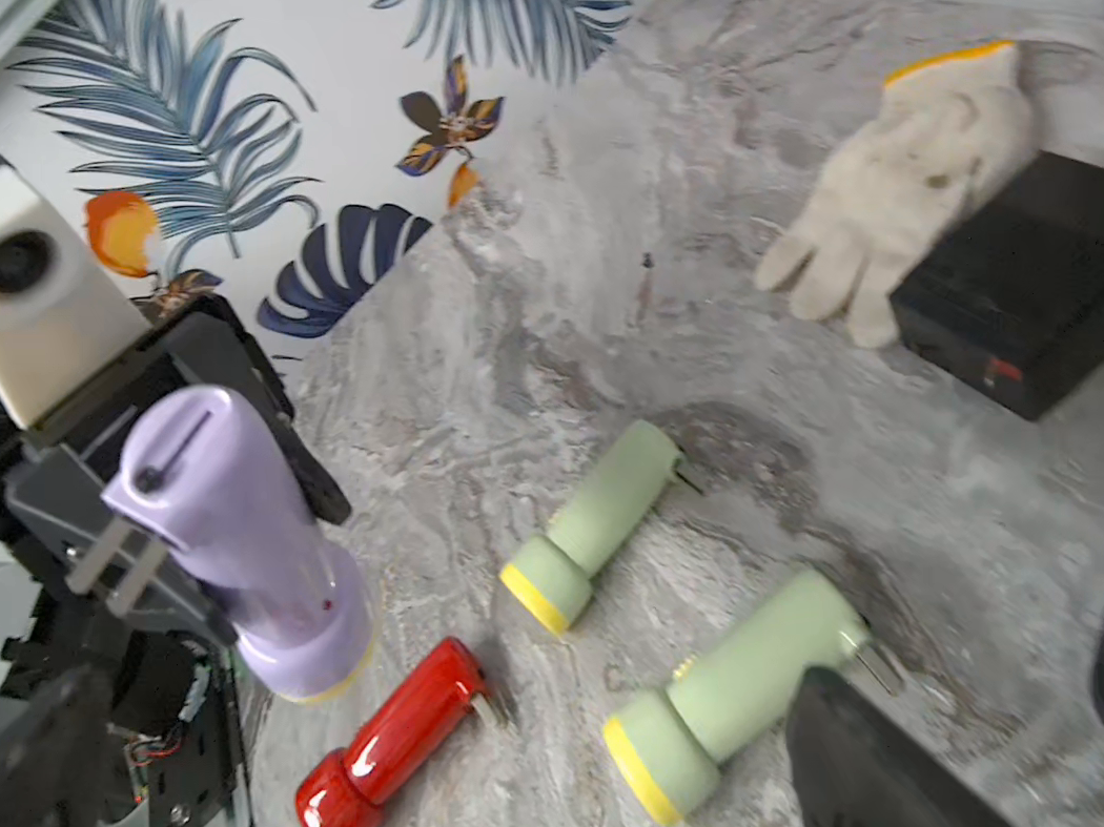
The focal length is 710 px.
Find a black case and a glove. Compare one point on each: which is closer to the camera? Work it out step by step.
Black case: pixel (1067, 260), depth ≈ 31.3 cm
Glove: pixel (948, 142), depth ≈ 40.9 cm
Comparison: 31.3 < 40.9
Answer: black case
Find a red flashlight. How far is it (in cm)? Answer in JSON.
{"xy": [352, 781], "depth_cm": 38.8}
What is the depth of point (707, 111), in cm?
59.6
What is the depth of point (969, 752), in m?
0.28
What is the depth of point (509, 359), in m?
0.57
